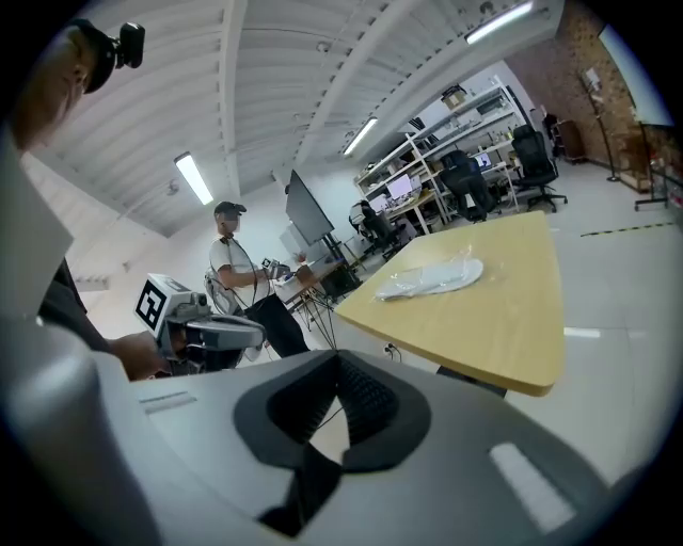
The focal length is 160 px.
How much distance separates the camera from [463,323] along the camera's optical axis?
0.765 ft

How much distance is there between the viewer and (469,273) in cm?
30.5

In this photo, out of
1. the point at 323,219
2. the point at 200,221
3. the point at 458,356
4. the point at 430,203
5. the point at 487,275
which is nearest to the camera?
the point at 458,356

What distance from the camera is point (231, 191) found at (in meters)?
2.668

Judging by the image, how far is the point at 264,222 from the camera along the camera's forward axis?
2.937m

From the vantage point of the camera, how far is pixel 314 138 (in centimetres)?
236.6

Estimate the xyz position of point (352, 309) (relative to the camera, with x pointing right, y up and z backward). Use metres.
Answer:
(0.036, -0.131, -0.510)

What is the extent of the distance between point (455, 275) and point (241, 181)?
12.092 feet

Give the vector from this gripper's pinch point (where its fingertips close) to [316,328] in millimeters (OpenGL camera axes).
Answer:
(-333, -752, -1973)

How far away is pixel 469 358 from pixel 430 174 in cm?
340.5

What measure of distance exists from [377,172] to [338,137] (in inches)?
49.86

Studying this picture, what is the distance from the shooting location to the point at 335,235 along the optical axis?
11.449ft

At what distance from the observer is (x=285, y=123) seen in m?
1.892

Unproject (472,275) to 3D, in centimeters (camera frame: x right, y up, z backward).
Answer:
(28.5, -1.4, -29.6)

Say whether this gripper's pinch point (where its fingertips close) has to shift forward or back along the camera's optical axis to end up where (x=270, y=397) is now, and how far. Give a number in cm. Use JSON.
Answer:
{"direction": "back", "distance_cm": 4.3}

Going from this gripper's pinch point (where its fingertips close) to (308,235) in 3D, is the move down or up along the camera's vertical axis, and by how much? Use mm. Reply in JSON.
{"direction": "up", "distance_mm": 526}

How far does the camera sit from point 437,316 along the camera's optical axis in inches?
11.31

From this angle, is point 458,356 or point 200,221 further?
point 200,221

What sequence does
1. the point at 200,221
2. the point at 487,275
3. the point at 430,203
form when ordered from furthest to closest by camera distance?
the point at 430,203
the point at 200,221
the point at 487,275

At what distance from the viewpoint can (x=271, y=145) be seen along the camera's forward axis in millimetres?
2220

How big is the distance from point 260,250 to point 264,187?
1.363 metres

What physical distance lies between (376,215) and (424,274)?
7.633ft

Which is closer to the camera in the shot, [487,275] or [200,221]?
[487,275]

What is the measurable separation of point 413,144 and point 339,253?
254.4cm

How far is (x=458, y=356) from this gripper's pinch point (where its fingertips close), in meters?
0.212

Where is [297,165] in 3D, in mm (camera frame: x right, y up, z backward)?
(-989, 2308, -3157)

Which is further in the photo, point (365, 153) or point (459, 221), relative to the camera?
point (365, 153)
